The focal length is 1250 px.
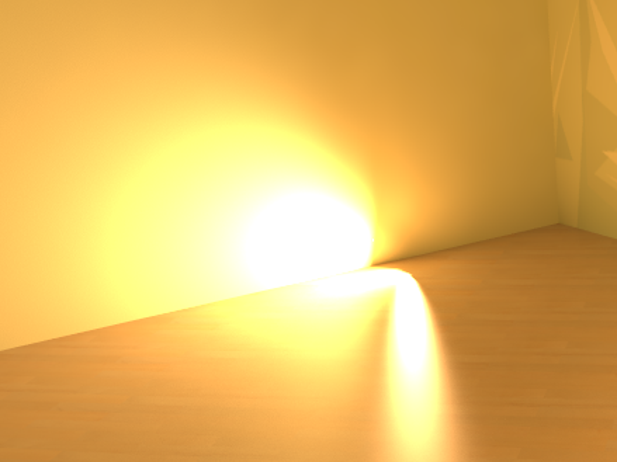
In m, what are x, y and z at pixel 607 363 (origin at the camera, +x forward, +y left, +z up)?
(3.49, -0.85, -0.38)

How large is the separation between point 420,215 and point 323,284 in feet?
1.69

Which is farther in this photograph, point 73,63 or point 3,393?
point 73,63

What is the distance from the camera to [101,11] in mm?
4170

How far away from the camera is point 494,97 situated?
488cm

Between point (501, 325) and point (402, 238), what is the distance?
958 millimetres

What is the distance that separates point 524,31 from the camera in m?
4.89

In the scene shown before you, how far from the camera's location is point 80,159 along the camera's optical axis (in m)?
4.22

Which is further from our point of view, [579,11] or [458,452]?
[579,11]

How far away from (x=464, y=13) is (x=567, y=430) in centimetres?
215

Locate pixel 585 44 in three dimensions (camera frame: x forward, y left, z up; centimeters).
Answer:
(474, -106, 71)

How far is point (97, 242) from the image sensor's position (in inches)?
169

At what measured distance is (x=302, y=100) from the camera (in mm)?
4531

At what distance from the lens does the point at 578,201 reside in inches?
195

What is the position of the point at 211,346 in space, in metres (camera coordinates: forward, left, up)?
(4.03, 0.31, -0.37)

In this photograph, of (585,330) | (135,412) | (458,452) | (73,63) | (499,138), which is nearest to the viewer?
(458,452)

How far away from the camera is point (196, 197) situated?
174 inches

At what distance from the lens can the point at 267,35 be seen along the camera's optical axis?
4.43 metres

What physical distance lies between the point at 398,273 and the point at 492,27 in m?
1.03

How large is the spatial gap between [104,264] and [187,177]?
0.42 metres

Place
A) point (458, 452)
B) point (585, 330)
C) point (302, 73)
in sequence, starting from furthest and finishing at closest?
point (302, 73), point (585, 330), point (458, 452)

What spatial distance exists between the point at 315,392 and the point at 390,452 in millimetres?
504

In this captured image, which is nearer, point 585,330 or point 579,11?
point 585,330
